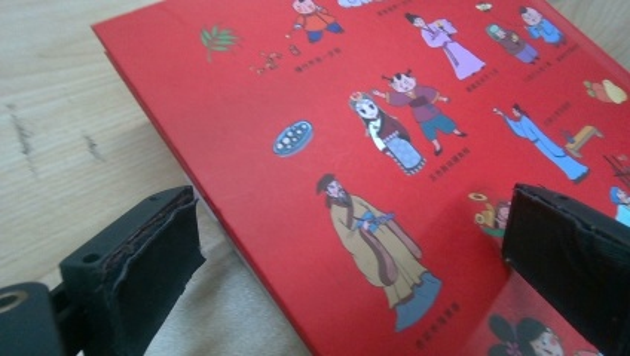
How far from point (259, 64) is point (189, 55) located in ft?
0.07

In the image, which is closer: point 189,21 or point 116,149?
point 189,21

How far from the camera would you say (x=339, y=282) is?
7.9cm

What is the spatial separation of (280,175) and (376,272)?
3.6 cm

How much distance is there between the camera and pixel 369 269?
8.1cm

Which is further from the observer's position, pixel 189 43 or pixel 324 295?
pixel 189 43

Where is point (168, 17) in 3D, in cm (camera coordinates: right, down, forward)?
(-4.8, -5.3, 10.6)

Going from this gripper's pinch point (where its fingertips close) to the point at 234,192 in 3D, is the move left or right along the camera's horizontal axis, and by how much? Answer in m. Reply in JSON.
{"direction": "left", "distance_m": 0.032}

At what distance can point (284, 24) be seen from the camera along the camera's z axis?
0.11 metres

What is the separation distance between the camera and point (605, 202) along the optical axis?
0.331 feet

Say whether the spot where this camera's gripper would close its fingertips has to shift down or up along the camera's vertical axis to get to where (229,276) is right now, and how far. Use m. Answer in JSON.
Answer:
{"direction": "down", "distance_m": 0.027}

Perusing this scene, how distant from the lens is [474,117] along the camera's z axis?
10.7 centimetres

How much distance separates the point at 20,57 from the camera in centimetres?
14.7

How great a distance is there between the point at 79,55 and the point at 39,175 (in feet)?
0.22

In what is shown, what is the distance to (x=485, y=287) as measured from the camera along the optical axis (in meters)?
0.08

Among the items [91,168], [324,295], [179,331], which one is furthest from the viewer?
[91,168]

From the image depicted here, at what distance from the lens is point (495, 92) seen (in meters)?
0.12

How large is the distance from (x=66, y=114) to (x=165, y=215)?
0.328ft

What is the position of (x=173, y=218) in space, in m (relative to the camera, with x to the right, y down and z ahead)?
(-0.033, 0.010, 0.075)

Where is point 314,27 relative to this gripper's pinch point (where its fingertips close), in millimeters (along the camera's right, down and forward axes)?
(-11, -61, 3)

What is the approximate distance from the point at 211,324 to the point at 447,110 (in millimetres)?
104

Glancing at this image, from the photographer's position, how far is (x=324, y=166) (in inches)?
3.61

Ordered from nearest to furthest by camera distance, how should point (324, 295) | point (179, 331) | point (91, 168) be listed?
point (324, 295) → point (179, 331) → point (91, 168)

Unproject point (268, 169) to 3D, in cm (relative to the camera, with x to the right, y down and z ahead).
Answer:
(-1.3, -0.2, 8.9)

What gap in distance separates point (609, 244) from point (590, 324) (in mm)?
18

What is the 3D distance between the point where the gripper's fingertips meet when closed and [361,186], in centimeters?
2.2

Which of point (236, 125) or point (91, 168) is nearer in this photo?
point (236, 125)
